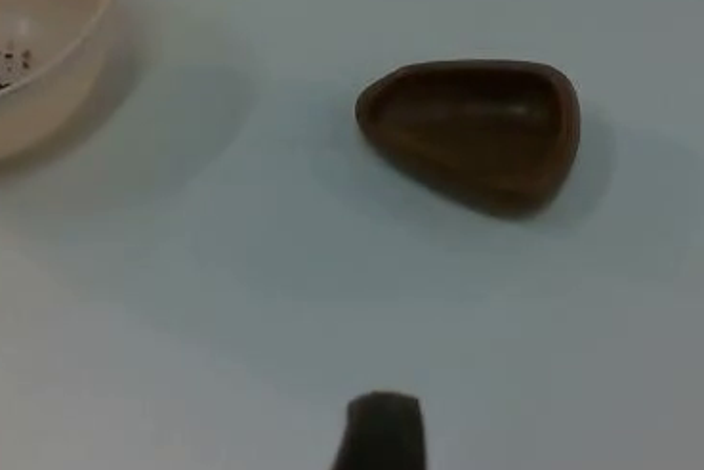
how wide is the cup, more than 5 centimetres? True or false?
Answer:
True
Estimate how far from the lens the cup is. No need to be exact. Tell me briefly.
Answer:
Roughly 50 centimetres.
